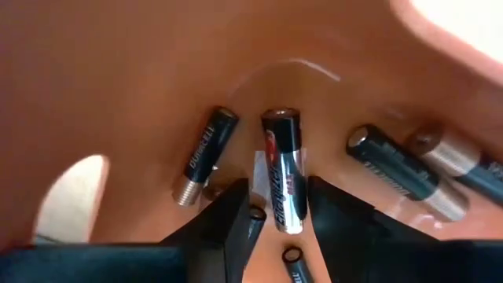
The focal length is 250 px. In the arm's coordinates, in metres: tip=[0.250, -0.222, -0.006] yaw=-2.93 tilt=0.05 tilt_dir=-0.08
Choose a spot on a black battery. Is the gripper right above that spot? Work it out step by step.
Black battery: pixel (284, 170)
Spot straight below the gripper: (277, 186)
Offset right in the picture ~ 0.001 m
Offset up in the picture ~ 0.014 m
Picture right, in the arm's axes = (cos(yaw), sin(yaw)) = (cos(-2.93), sin(-2.93)) = (-0.978, -0.210)
Picture up, in the arm's axes = (-sin(yaw), cos(yaw)) = (0.210, -0.978)
Move = offset right * picture right + offset up * picture up = 0.001 * (-0.978, -0.210) + 0.014 * (0.210, -0.978) = (0.002, -0.014) m
Goal = tip + move = (0.250, -0.222) + (0.002, -0.014) = (0.252, -0.236) m
Distance to move = sqrt(0.002**2 + (-0.014)**2) = 0.014 m
Lined up (within 0.02 m)? 0.014 < 0.02, so yes
